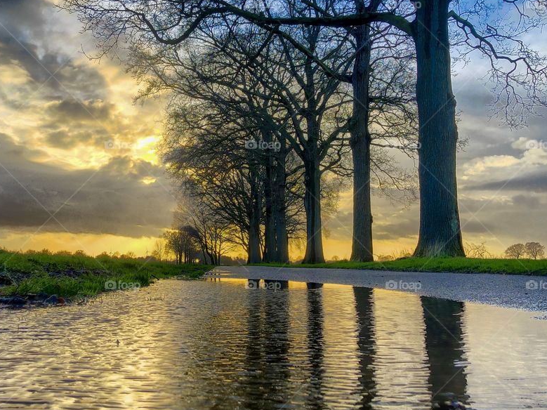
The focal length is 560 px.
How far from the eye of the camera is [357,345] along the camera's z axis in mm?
4150

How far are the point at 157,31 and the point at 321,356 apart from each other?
14250 mm

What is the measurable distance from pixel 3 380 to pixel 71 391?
1.49ft

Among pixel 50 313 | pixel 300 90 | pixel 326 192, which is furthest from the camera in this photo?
pixel 326 192

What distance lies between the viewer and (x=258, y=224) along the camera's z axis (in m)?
39.5

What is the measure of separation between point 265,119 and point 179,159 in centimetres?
438

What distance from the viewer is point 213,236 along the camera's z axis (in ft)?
180

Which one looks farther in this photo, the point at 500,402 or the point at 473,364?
the point at 473,364

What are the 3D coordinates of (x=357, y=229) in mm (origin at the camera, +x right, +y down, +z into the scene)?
(3275, 938, 21967)

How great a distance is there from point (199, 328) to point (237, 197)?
118 ft

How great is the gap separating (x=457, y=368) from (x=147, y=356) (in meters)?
1.91

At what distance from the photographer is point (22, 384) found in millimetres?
2779

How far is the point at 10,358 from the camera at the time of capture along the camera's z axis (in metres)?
3.44

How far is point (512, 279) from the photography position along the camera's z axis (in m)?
10.5

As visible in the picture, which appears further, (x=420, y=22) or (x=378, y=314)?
(x=420, y=22)

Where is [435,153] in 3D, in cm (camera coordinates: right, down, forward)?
(441, -141, 1539)

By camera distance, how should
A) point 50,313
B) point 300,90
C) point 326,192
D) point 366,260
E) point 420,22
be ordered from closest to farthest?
point 50,313 → point 420,22 → point 366,260 → point 300,90 → point 326,192

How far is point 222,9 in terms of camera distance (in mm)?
15574

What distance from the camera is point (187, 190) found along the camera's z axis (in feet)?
108

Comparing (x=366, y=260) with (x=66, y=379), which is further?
(x=366, y=260)

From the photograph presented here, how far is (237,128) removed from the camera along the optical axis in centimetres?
2385

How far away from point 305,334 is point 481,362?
154cm

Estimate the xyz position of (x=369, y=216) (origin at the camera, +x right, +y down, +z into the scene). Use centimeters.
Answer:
(374, 45, 2199)
